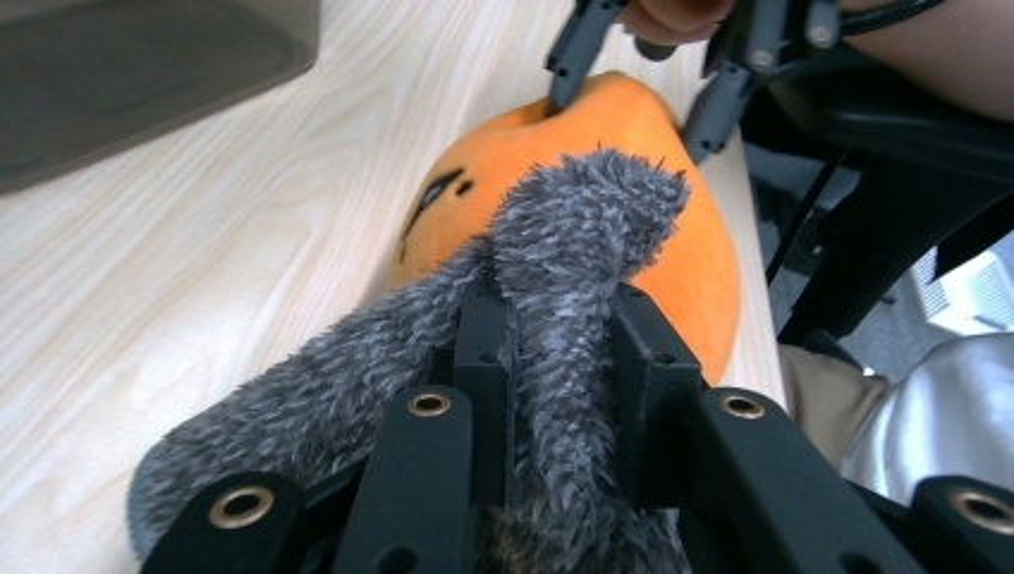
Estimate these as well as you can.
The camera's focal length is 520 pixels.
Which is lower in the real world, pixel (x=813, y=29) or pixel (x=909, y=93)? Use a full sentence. Of pixel (x=813, y=29) and pixel (x=909, y=93), pixel (x=909, y=93) is lower.
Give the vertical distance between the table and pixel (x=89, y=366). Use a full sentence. Relative to the table, the height of pixel (x=89, y=366) is 0.0 cm.
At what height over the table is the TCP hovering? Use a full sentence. To bring its tips level with the table, the hand must descend 9.7 cm.
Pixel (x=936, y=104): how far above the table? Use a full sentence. Pixel (x=936, y=104) is 6.0 cm above the table.
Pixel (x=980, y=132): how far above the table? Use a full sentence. Measured up from the table, pixel (x=980, y=132) is at 5.5 cm.
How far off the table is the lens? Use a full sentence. The lens's height over the table is 18.8 cm.
